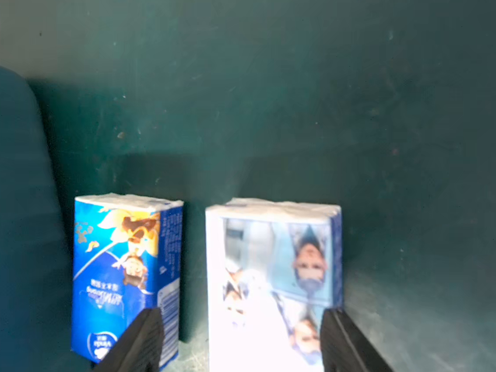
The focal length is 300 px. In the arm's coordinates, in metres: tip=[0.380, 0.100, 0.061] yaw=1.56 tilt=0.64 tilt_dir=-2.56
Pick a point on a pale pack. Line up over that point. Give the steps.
Pale pack: at (274, 268)
Spot straight below the gripper: (248, 310)
Offset right in the picture ≈ 0.010 m
Offset up in the picture ≈ 0.016 m
Picture right, in the arm's axes = (cos(yaw), sin(yaw)) = (cos(1.56), sin(1.56)) = (0.011, 1.000)
Picture up, in the arm's axes = (-sin(yaw), cos(yaw)) = (-1.000, 0.011)
Move = offset right × picture right + offset up × picture up = 0.010 × (0.011, 1.000) + 0.016 × (-1.000, 0.011) = (-0.016, 0.010) m
Goal = tip + move = (0.380, 0.100) + (-0.016, 0.010) = (0.364, 0.110) m
Distance to move = √((-0.016)² + 0.010²) = 0.019 m
Lined up before moving (within 0.02 m)? 0.019 < 0.02, so yes
